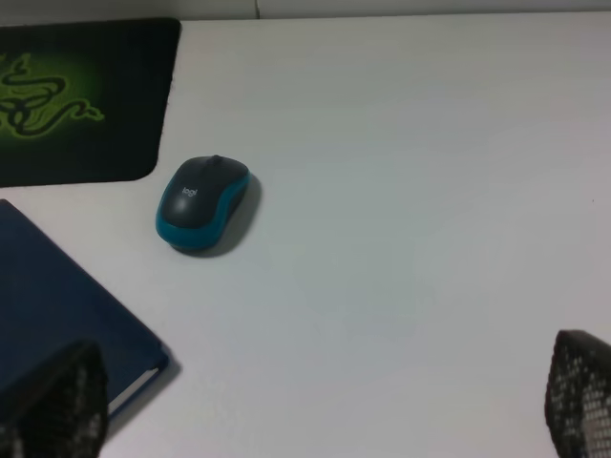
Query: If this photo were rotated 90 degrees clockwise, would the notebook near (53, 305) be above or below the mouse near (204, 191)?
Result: above
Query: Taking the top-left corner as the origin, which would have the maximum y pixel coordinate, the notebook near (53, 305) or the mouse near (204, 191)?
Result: the notebook
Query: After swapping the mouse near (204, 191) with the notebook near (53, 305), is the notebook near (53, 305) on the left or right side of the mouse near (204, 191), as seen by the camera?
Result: right
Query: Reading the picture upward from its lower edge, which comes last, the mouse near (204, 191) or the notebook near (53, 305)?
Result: the mouse
